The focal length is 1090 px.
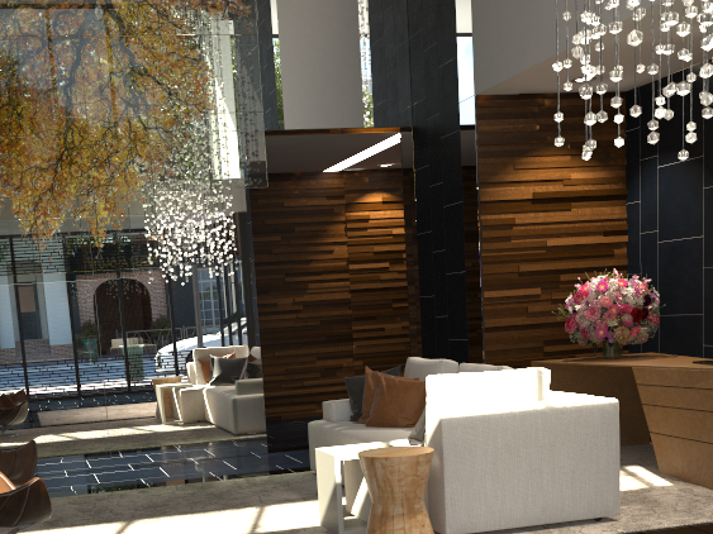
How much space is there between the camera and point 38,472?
29.9ft

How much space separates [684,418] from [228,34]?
448 centimetres

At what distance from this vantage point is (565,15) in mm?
4539

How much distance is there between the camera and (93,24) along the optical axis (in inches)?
338

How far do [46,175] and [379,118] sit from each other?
3.15m

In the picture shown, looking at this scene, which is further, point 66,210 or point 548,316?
point 548,316

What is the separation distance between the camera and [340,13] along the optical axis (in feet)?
33.3

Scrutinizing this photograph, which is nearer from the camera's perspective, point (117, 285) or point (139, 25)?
point (139, 25)

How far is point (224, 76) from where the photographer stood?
8868mm

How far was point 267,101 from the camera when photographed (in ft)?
32.5

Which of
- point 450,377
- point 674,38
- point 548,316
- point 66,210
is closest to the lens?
point 450,377

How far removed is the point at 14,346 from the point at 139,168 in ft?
6.25

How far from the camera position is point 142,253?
339 inches

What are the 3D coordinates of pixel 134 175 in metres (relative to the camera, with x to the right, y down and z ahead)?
(-1.70, -0.68, 8.61)

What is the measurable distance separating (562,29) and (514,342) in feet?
8.14

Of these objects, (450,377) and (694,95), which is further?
(694,95)

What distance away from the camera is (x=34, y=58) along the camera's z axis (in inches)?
332

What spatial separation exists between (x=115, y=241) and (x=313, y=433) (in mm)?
2127

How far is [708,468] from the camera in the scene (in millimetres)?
6803

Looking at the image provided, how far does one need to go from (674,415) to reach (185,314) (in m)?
4.32

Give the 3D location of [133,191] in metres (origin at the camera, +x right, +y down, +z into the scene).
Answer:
(-1.71, -0.56, 8.60)

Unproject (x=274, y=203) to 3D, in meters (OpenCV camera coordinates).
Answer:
(-0.95, -0.70, 12.88)

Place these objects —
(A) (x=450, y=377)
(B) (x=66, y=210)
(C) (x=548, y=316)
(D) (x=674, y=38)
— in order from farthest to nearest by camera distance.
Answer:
(C) (x=548, y=316) > (B) (x=66, y=210) > (D) (x=674, y=38) > (A) (x=450, y=377)
